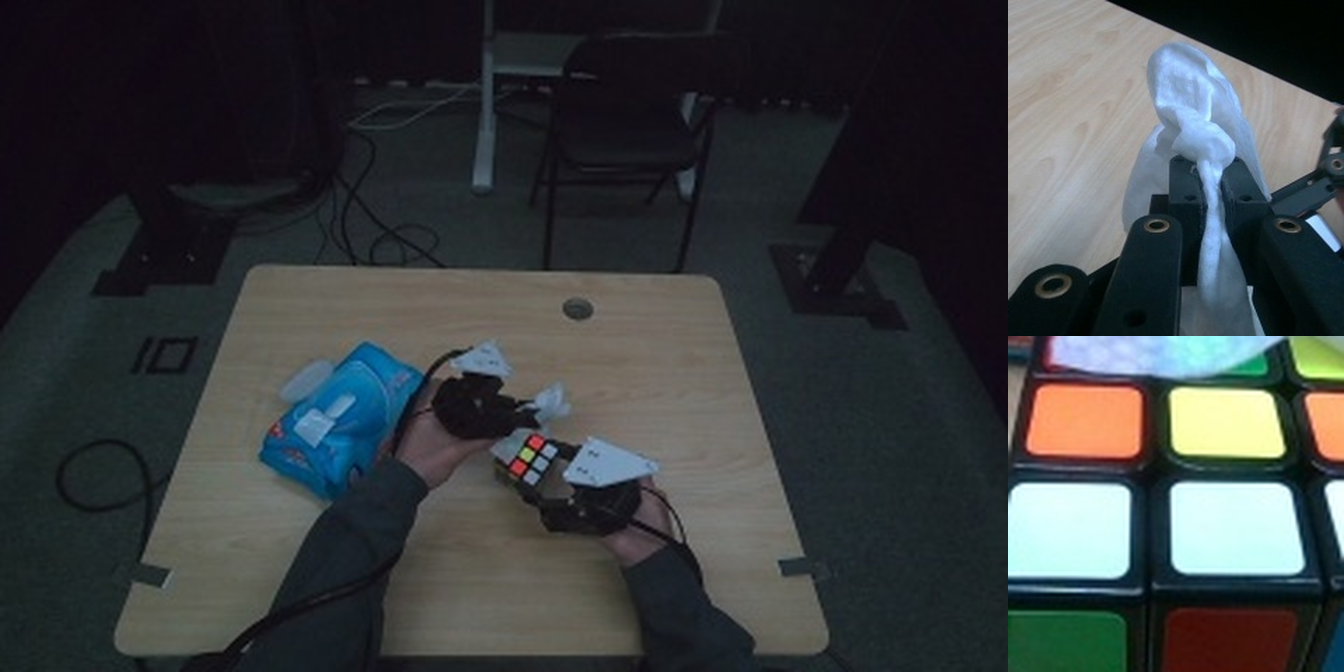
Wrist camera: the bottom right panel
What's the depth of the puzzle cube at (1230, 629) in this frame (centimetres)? Approx. 7.7 centimetres.
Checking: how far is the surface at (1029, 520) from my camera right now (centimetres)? Approx. 7.8 centimetres.
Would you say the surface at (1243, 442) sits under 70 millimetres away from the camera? No.
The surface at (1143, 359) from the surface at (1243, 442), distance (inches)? Approx. 0.7 inches.
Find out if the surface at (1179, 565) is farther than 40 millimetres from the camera Yes.
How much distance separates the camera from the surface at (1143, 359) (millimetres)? Approx. 94 millimetres.
